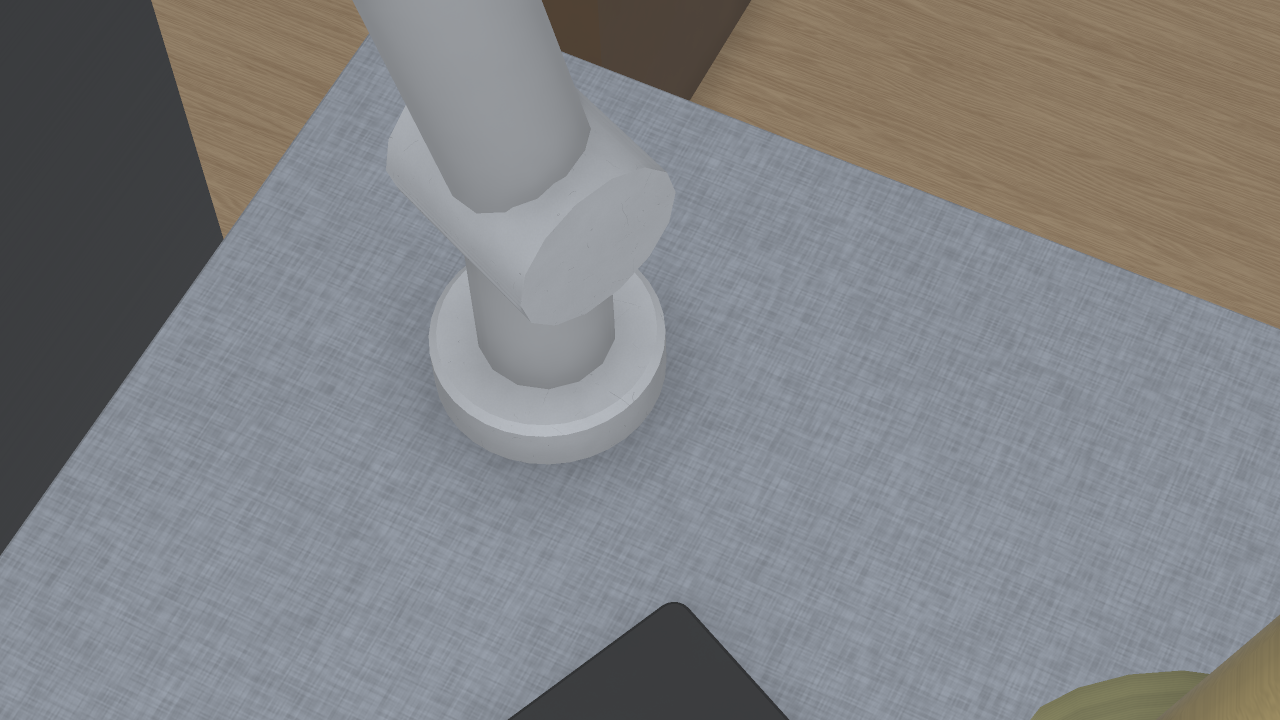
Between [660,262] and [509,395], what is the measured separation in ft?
0.414

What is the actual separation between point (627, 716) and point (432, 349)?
20.7 cm

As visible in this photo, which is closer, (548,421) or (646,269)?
(548,421)

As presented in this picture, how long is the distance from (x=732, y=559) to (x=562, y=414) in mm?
106

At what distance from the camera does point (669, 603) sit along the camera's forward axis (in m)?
1.148

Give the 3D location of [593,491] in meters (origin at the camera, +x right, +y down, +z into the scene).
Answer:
(-0.022, 0.063, 1.192)

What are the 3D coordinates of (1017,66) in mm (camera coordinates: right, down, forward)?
(375, -291, 2464)

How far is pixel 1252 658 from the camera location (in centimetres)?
53.6

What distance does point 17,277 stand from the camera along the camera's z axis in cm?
150.1

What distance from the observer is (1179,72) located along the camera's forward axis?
2455 millimetres

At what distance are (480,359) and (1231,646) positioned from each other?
0.376 metres

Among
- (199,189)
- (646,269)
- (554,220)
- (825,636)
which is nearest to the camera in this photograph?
(554,220)

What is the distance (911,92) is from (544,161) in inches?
57.92

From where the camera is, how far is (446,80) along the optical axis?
950 millimetres

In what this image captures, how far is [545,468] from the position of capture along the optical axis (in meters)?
1.200

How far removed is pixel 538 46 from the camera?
96.8 centimetres

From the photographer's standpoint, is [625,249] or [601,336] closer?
[625,249]

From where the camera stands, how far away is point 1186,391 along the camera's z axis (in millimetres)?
1212

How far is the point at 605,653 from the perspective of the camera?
1.135 meters

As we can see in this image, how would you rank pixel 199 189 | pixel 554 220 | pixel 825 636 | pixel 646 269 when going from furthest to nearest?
pixel 199 189, pixel 646 269, pixel 825 636, pixel 554 220

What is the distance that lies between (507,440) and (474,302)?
0.235 feet

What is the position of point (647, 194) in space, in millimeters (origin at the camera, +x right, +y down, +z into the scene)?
(3, -72, 1072)

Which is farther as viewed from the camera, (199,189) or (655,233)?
(199,189)
